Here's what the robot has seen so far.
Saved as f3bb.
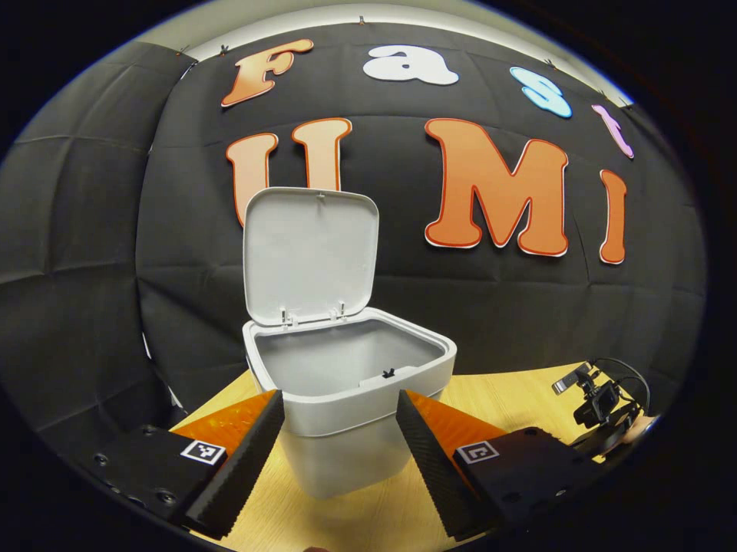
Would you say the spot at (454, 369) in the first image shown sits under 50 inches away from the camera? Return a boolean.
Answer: true
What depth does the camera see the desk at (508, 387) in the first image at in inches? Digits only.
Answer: 19.9
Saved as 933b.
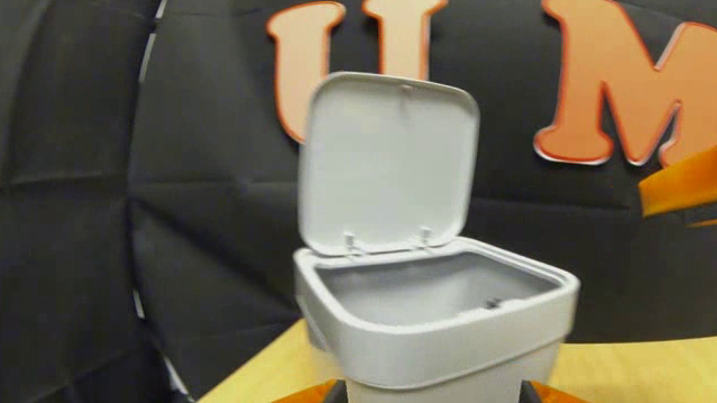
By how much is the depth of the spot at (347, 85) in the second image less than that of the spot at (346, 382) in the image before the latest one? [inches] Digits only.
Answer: 3.1
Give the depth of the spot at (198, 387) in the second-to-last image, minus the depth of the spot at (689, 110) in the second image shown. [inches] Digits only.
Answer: 9.2
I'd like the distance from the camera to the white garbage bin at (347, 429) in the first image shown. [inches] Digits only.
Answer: 6.7
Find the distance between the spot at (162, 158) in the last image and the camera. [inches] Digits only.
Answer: 26.2
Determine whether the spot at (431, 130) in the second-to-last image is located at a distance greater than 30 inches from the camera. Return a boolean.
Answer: false
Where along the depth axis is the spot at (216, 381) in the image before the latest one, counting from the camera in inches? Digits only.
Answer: 24.1
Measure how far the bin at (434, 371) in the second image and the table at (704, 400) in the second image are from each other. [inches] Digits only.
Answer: 20.6
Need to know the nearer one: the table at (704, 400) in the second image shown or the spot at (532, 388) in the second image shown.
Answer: spot at (532, 388) in the second image shown
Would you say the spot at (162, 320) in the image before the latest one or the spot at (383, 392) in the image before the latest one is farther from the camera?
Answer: spot at (162, 320) in the image before the latest one
